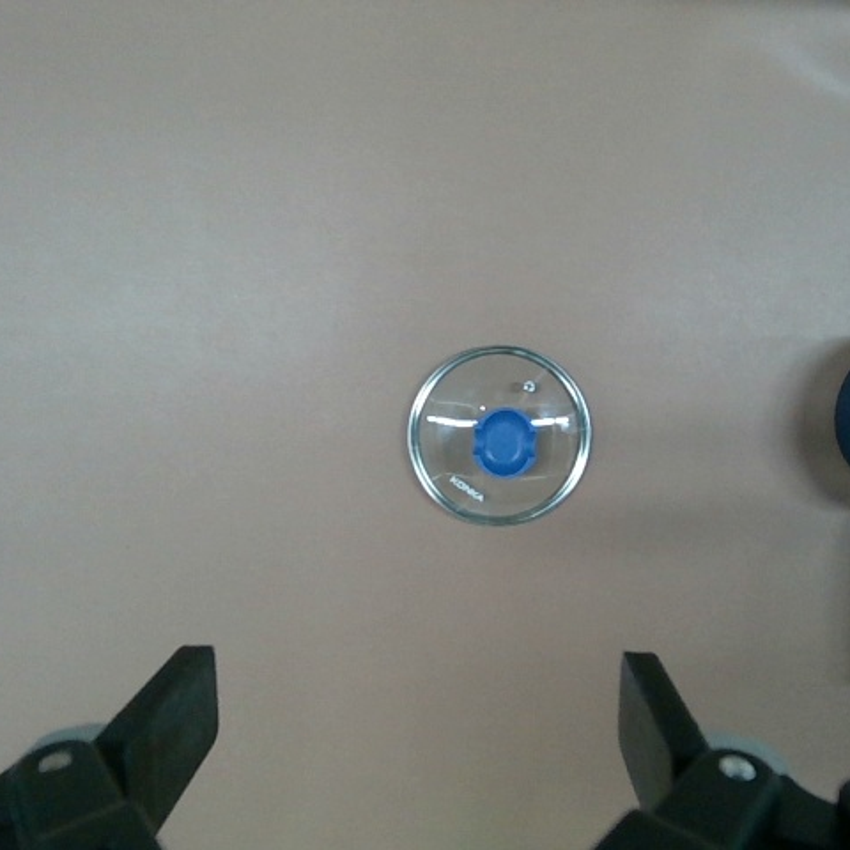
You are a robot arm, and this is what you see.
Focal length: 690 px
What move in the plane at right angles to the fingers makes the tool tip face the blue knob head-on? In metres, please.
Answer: Right by 0.047 m, then up by 0.024 m
